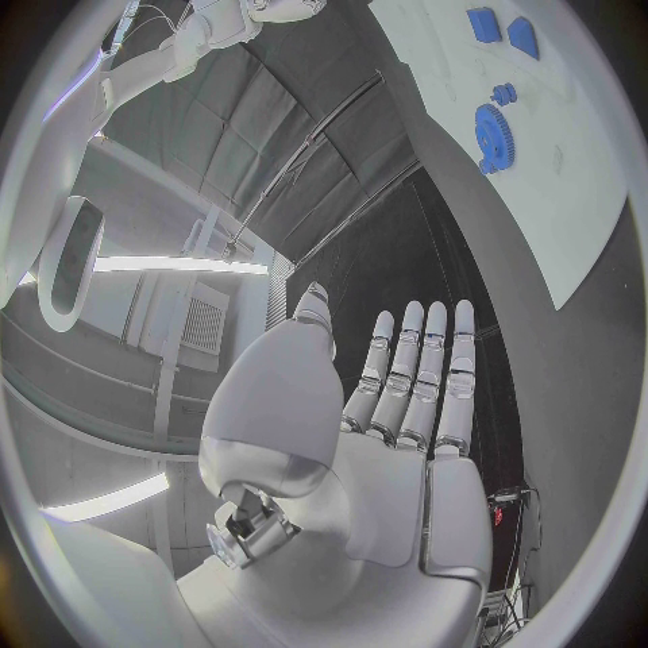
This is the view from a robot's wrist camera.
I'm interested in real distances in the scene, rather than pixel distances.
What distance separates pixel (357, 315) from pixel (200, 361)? 1.65 m
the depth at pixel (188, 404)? 1.46 m
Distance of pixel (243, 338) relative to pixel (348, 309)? 1.41 m
